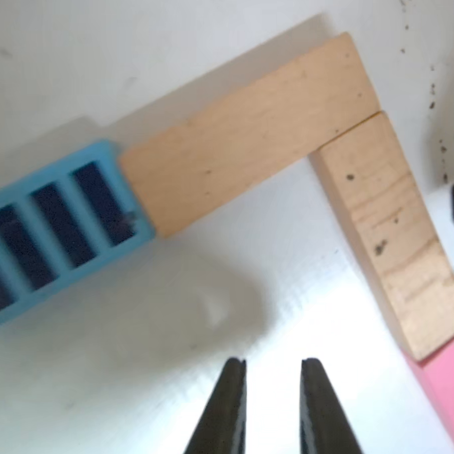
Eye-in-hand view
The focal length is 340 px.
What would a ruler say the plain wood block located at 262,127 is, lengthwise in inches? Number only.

2.8

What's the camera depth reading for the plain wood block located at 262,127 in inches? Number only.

3.7

